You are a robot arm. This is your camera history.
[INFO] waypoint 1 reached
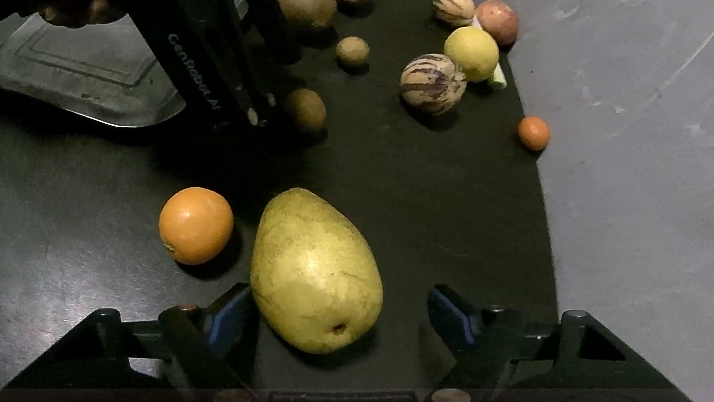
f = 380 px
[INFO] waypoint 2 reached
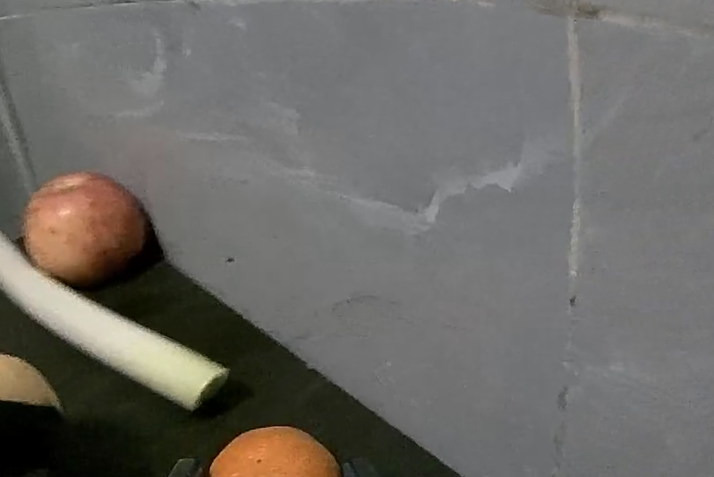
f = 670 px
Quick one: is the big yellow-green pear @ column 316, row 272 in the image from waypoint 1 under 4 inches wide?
yes
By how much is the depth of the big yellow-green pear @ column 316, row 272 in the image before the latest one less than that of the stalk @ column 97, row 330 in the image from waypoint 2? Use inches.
5.6 inches
